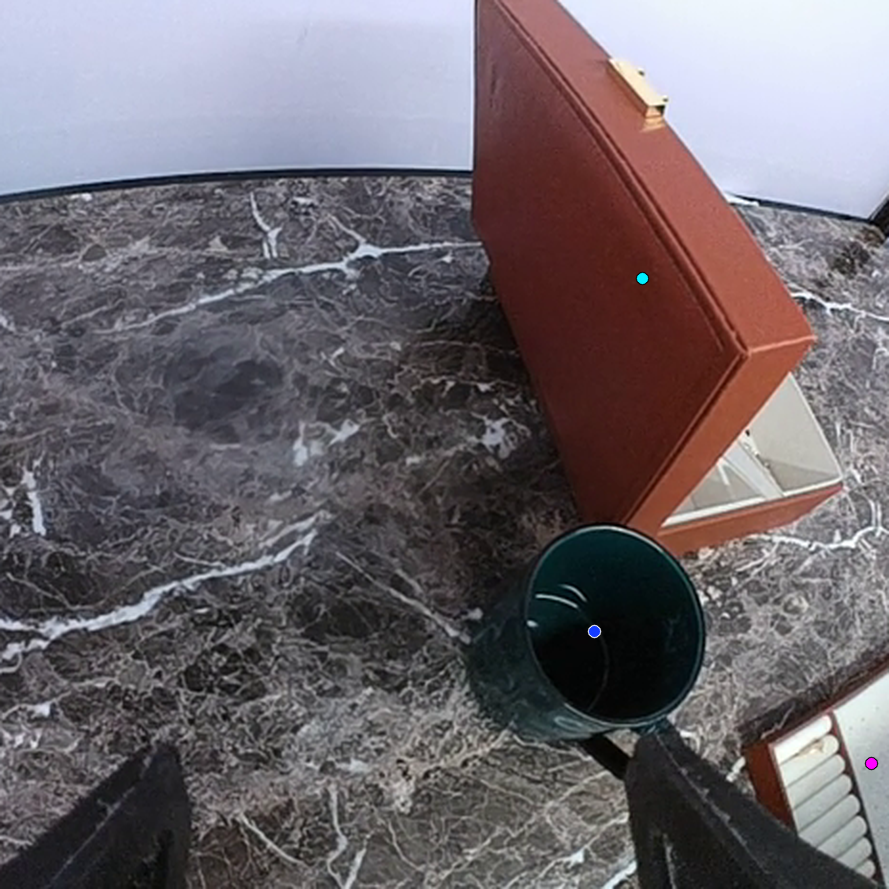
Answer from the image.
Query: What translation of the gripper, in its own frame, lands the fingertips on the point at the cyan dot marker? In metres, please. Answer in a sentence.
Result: For the tool tip to get to the point at the cyan dot marker, move it 0.08 meters to the right, 0.05 meters up and 0.14 meters forward.
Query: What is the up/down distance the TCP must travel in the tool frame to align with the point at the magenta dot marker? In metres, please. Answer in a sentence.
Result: In the eye-in-hand camera, the up/down gap between the gripper's aim and the point at the magenta dot marker is 0.22 meters down.
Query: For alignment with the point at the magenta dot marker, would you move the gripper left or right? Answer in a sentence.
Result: To bring the tool in line with the point at the magenta dot marker, nudge it right.
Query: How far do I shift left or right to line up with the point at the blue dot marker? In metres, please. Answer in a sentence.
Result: The left-right offset of the point at the blue dot marker with respect to the end effector is 0.10 meters to the right.
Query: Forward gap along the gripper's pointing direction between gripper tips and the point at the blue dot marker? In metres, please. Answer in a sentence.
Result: Moving straight along its axis, the tool tip reaches the level of the point at the blue dot marker after 0.19 meters.
